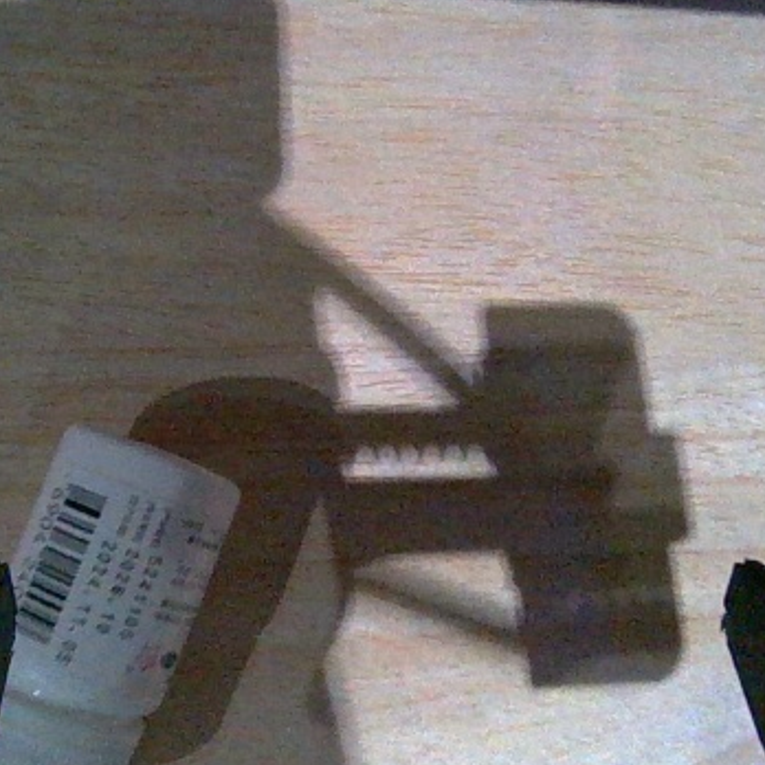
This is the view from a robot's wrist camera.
Is the small white plastic medicine bottle at column 111, row 621 to the gripper's left or to its right?
left
